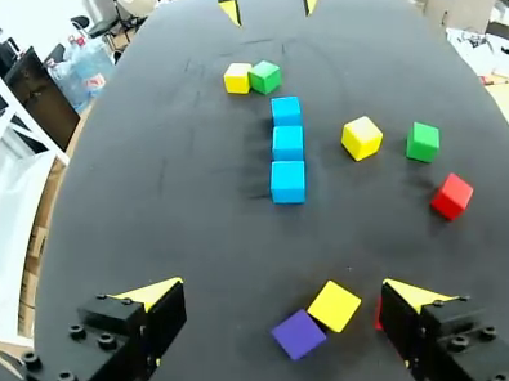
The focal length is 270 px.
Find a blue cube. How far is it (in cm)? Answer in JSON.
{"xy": [288, 184], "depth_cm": 24.3}
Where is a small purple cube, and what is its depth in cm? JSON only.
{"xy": [299, 334], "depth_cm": 17.8}
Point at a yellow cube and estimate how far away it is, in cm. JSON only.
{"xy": [362, 139], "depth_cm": 26.2}
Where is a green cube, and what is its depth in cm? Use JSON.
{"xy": [425, 137], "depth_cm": 26.0}
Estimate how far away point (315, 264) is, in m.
0.23
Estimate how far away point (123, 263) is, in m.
0.24
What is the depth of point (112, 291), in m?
0.23
